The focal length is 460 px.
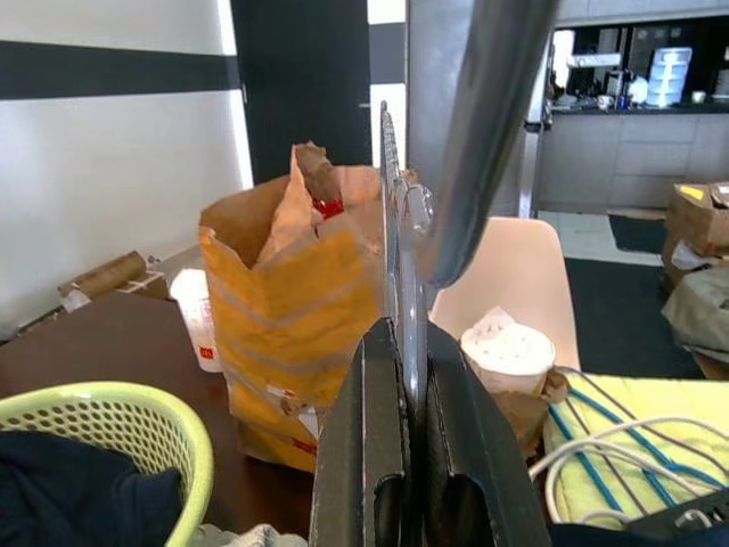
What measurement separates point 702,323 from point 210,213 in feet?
4.82

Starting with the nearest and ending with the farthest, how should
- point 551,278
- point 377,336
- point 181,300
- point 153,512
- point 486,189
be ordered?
point 486,189 < point 377,336 < point 153,512 < point 181,300 < point 551,278

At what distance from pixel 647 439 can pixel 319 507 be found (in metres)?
0.46

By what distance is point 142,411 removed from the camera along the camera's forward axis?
1.408 ft

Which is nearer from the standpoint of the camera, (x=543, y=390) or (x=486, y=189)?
(x=486, y=189)

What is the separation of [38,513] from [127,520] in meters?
0.08

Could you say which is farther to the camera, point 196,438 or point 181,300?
point 181,300

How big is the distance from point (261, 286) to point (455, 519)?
258mm

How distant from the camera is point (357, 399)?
7.5cm

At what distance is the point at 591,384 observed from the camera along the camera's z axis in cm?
49.2

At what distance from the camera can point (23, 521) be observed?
1.166ft

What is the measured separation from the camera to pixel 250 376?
37.1cm

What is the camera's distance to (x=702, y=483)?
14.51 inches

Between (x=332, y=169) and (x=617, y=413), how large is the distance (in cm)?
36.8

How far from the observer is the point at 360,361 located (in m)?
0.08

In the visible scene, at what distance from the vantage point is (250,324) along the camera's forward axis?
33.2 cm

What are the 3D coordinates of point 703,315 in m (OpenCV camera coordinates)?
(0.979, 0.147, 1.323)

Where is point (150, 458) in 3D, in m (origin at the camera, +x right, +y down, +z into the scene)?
(-0.193, 0.177, 0.420)

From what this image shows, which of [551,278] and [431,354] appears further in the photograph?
[551,278]

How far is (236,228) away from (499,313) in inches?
10.30

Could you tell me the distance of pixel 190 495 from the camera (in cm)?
32.1

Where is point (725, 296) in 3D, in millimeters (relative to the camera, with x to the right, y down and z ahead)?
(1041, 94, 1323)

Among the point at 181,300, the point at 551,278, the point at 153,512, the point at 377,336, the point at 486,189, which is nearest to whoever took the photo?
the point at 486,189
